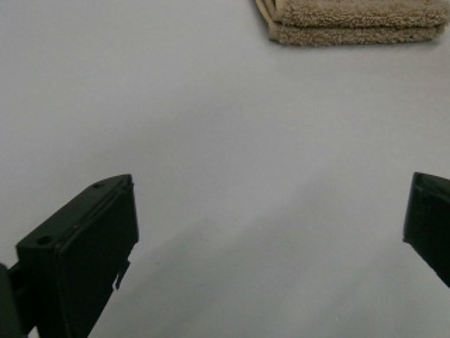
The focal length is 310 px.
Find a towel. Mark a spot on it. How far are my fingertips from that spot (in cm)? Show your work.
Where the fingertips would meet: pixel (265, 189), depth ≈ 11.4 cm
Towel: pixel (308, 23), depth ≈ 19.1 cm
Ahead = object depth − fingertip depth = 19.1 − 11.4 = 7.7 cm
Right of the fingertips ≈ 3.4 cm
Down from the fingertips ≈ -9.9 cm
Straight-line distance = √(ahead² + right² + down²) = √(7.7² + 3.4² + (-9.9)²) = 13.0 cm
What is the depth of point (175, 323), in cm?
11.0
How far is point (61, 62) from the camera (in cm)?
18.0
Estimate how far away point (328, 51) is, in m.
0.202
